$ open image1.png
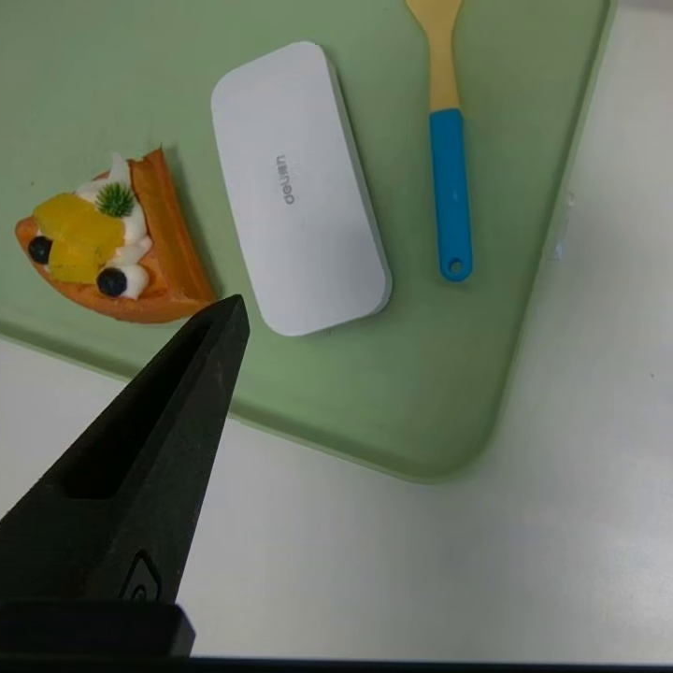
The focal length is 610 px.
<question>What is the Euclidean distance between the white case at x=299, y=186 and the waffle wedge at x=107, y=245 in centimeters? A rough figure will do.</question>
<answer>~9 cm.</answer>
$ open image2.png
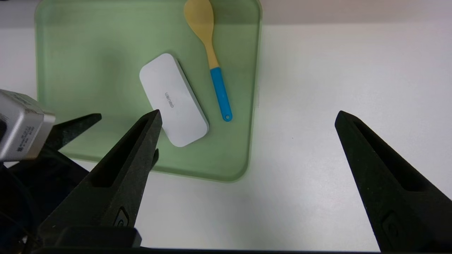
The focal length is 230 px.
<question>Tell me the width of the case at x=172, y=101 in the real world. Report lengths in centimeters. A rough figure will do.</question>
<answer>~6 cm.</answer>
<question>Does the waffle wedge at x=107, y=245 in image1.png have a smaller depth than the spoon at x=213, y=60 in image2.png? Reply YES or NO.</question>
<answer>YES.</answer>
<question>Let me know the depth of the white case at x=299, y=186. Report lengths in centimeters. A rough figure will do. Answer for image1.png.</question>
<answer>~27 cm.</answer>
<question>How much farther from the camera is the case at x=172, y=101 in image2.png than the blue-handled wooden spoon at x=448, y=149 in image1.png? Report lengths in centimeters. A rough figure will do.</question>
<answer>5 cm.</answer>
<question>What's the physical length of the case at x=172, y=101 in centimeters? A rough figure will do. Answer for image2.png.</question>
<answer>~13 cm.</answer>
